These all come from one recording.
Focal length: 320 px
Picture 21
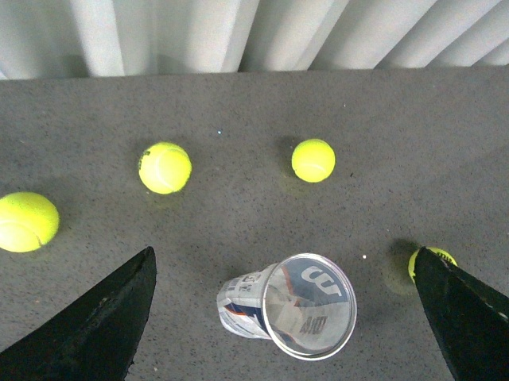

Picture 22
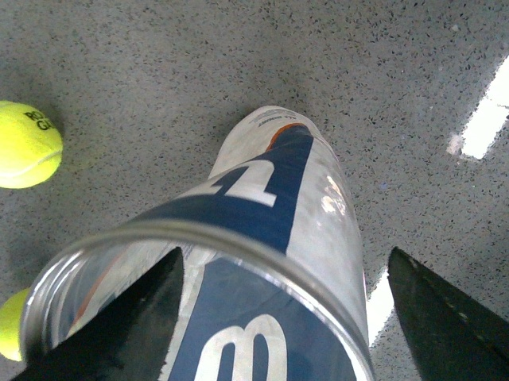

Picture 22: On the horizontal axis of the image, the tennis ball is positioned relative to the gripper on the left.
